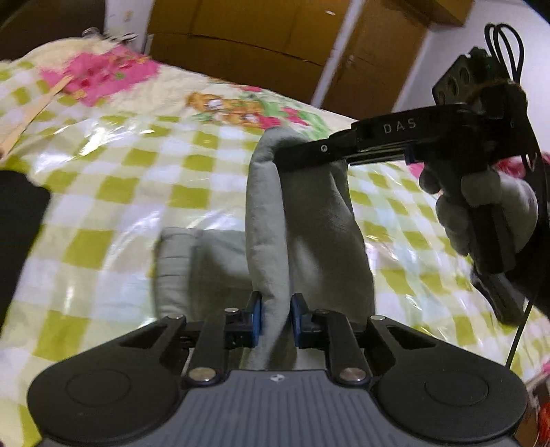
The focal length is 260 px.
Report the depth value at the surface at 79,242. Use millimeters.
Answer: 232 mm
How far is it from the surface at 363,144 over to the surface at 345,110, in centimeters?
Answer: 291.8 cm
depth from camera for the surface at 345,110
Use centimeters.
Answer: 260.5 cm
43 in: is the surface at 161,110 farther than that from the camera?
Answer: No
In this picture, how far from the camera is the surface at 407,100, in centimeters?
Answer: 246.2 cm
